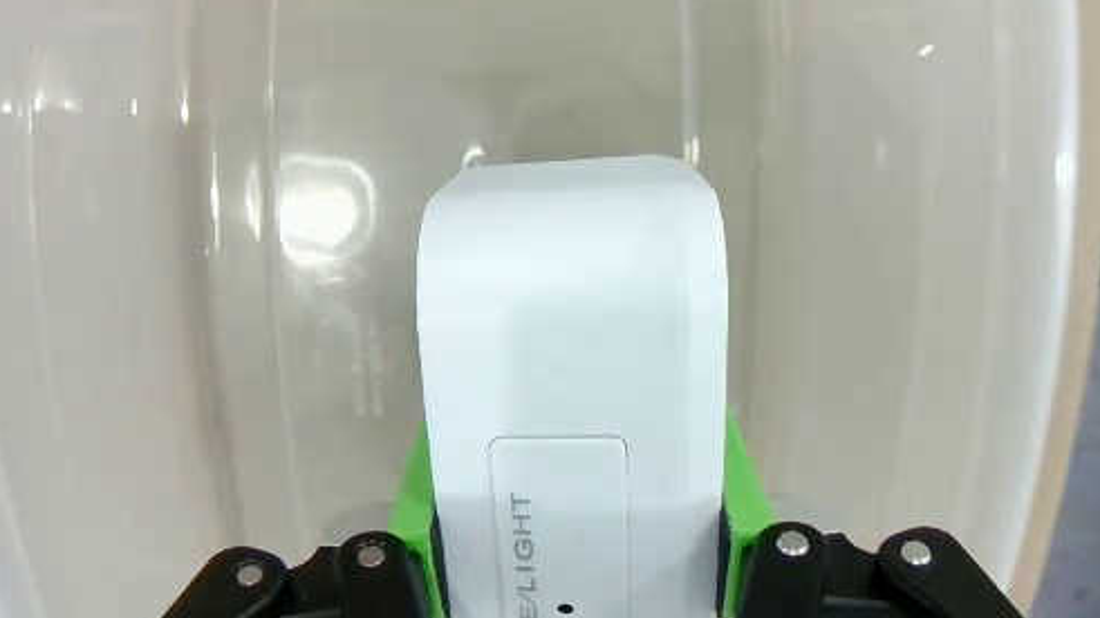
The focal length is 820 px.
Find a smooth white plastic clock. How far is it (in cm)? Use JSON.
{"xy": [567, 343], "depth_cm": 11.1}
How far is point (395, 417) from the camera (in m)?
0.230
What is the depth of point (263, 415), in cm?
22.8
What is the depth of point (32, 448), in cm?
14.1
